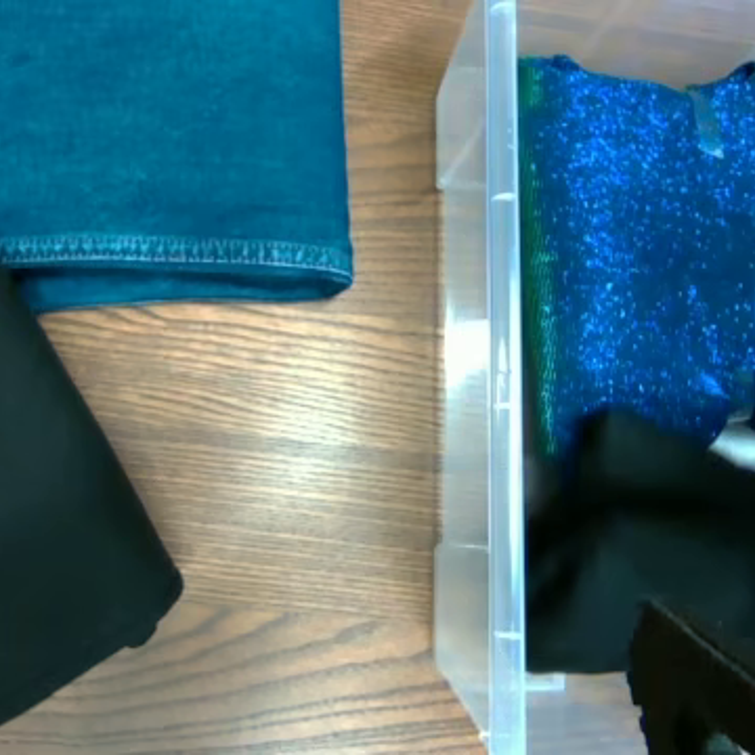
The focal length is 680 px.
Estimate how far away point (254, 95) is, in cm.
33.6
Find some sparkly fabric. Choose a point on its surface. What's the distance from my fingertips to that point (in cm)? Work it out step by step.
Where the fingertips would meet: at (295, 620), depth ≈ 9.5 cm
Sparkly fabric: at (709, 315), depth ≈ 35.6 cm
Ahead = object depth - fingertip depth = 35.6 - 9.5 = 26.1 cm
Right of the fingertips ≈ 21.5 cm
Down from the fingertips ≈ -6.7 cm
Straight-line distance = √(ahead² + right² + down²) = √(26.1² + 21.5² + (-6.7)²) = 34.5 cm
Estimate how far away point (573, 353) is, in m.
0.35
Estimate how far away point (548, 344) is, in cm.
35.1
